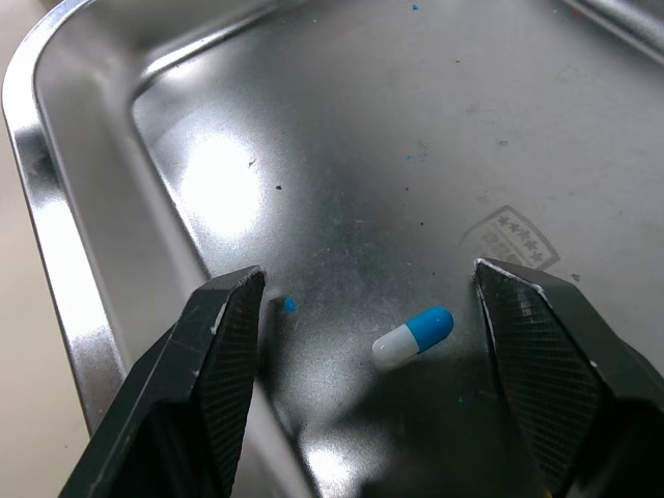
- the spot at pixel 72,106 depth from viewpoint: 13.1 cm.
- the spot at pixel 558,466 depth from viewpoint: 6.8 cm.
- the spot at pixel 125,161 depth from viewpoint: 12.8 cm.
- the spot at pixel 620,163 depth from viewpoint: 11.3 cm.
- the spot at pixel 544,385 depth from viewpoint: 7.2 cm.
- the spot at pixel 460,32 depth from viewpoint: 14.1 cm.
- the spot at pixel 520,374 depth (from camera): 8.4 cm.
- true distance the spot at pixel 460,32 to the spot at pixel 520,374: 11.8 cm.
